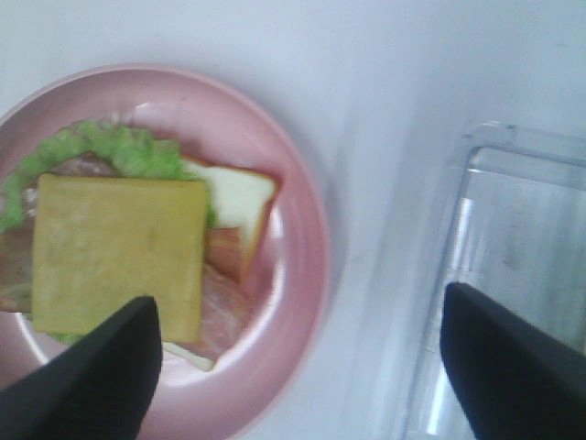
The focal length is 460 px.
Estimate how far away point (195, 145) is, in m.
0.262
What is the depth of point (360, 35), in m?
0.265
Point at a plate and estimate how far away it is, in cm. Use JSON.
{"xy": [221, 127], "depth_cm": 25.8}
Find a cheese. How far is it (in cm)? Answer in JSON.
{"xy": [116, 240], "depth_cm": 23.1}
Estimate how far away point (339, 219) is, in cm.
26.8
